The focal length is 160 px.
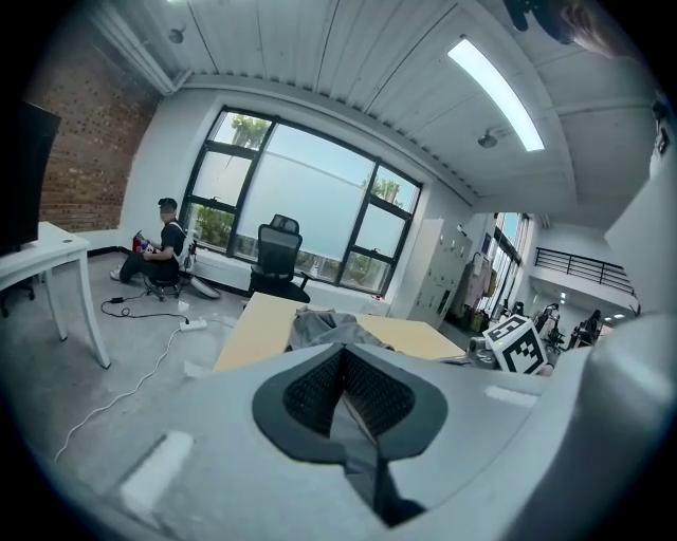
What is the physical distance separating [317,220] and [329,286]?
0.988m

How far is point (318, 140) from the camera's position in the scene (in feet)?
6.506

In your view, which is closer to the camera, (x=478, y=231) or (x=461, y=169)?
(x=461, y=169)

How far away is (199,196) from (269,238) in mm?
1437

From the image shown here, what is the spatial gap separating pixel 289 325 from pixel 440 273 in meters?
2.237

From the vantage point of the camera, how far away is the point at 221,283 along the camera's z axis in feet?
5.840

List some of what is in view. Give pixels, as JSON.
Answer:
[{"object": "grey fabric", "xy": [360, 437]}]

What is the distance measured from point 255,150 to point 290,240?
1.440 m

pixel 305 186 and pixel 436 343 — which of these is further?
pixel 305 186

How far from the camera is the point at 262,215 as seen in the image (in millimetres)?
2022

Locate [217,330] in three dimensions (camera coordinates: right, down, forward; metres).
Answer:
(-1.104, 0.581, 1.159)

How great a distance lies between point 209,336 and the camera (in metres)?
1.052

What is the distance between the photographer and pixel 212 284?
1.745 meters

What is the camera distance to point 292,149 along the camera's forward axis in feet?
6.329

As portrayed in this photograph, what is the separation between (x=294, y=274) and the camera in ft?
7.310

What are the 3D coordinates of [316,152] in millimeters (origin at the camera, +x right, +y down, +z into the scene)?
(-350, -1645, 2023)

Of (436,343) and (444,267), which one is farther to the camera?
(444,267)

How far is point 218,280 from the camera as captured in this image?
1.759 m
